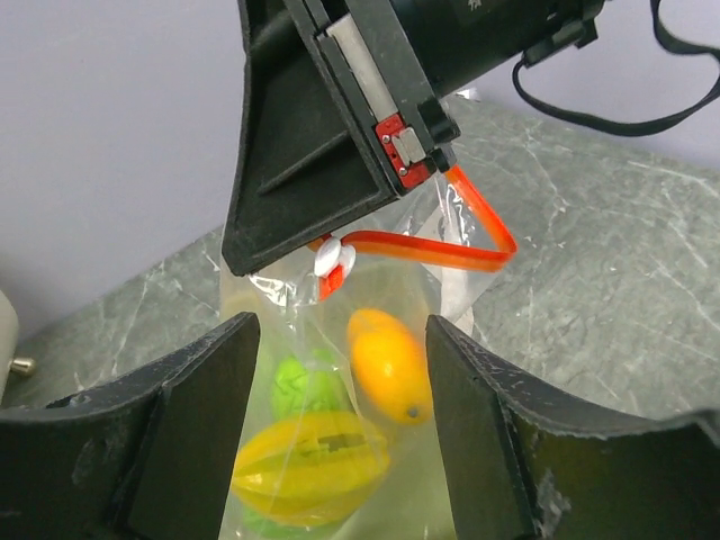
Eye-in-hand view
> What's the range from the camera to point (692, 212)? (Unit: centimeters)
Estimated at 56.3 centimeters.
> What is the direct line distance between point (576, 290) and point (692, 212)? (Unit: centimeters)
Approximately 21.3 centimeters.
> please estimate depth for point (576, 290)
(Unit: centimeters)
Point (576, 290) sits about 50.6 centimeters away.
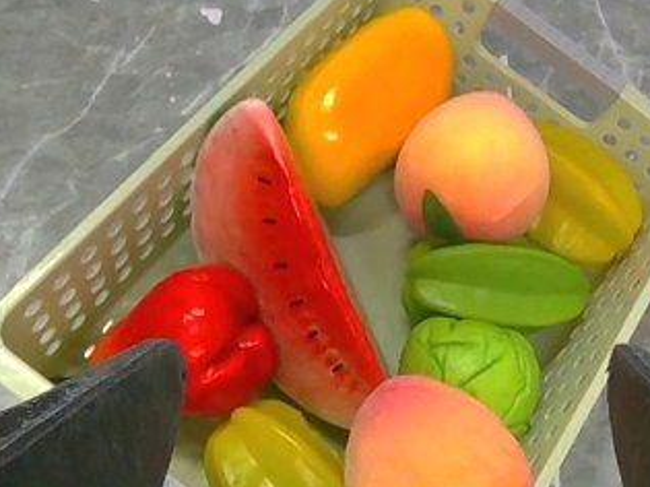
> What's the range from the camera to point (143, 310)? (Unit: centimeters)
Estimated at 34.3 centimeters.
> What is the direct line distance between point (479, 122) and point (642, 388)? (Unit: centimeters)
Approximately 26.3 centimeters.
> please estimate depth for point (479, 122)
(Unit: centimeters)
Point (479, 122) sits about 37.2 centimeters away.
